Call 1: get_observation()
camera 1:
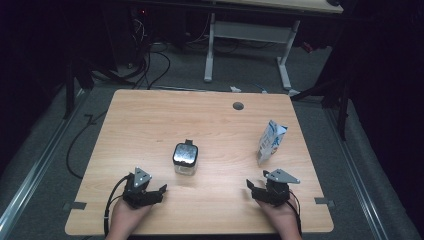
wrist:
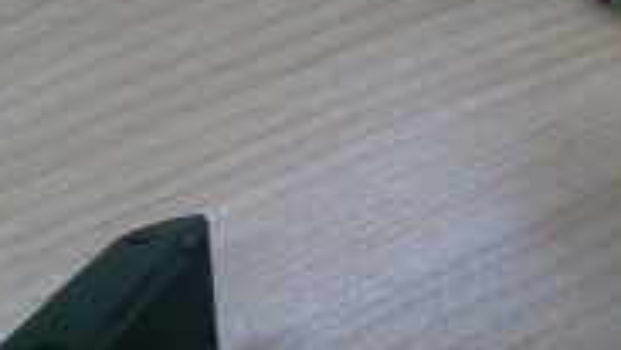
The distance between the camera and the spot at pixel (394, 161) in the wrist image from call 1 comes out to 0.125 m.
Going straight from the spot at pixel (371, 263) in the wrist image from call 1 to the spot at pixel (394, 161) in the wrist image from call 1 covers 0.020 m.
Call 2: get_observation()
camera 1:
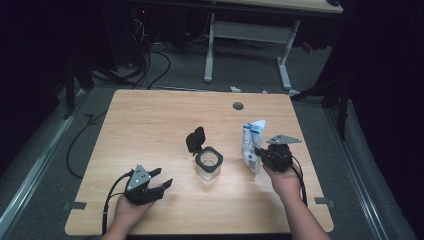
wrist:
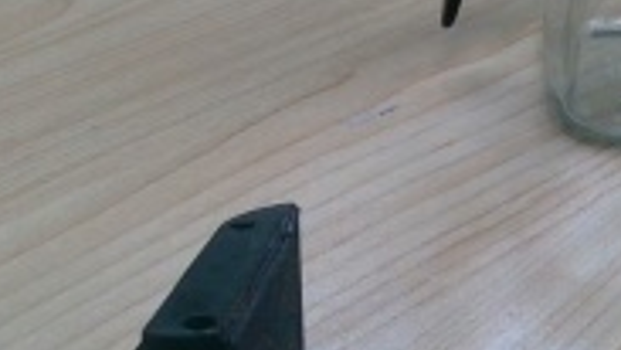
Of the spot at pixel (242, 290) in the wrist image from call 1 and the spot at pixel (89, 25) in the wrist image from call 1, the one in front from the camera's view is the spot at pixel (242, 290) in the wrist image from call 1.
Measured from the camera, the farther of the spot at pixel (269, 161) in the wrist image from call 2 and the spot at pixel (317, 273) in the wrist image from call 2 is the spot at pixel (269, 161) in the wrist image from call 2.
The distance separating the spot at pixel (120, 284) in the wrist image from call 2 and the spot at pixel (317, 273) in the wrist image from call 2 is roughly 0.044 m.
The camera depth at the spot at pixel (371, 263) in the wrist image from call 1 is 0.115 m.
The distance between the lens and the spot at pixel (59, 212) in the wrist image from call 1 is 0.126 m.
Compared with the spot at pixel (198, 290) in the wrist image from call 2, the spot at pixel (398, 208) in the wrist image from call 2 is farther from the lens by 0.103 m.
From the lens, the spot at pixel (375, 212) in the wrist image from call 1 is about 0.120 m away.
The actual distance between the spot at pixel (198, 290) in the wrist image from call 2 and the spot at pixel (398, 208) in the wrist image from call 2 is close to 0.109 m.
